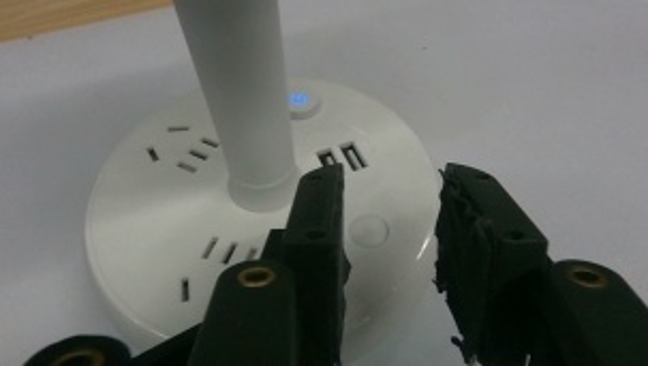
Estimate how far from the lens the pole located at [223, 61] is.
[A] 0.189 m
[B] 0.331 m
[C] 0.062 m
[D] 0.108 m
[D]
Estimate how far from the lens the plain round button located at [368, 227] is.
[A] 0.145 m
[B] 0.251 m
[A]
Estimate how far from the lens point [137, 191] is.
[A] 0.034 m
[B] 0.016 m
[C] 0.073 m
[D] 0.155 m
[D]
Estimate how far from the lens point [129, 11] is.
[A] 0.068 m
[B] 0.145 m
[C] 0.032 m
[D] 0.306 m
[D]
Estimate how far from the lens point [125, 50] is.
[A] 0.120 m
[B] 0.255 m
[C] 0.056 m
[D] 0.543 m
[B]
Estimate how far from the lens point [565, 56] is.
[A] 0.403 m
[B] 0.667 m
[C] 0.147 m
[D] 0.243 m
[D]
